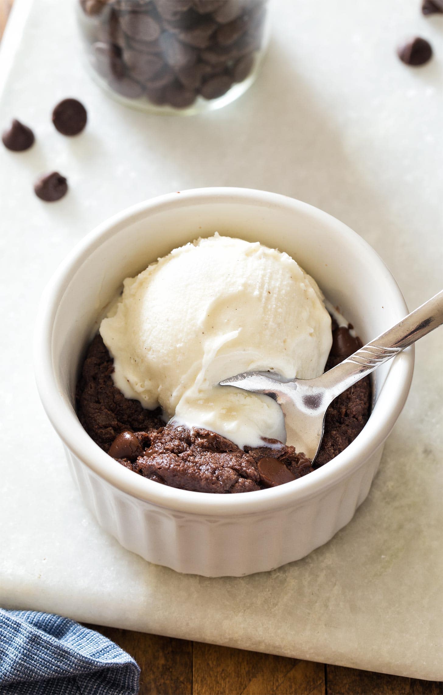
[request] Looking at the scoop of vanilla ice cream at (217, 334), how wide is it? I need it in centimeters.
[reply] ~5.5cm.
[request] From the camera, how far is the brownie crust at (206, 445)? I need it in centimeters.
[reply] ~25.3cm.
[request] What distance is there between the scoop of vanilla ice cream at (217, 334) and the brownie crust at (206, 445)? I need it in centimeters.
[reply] ~2.9cm.
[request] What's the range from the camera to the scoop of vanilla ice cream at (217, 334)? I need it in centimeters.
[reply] ~26.3cm.
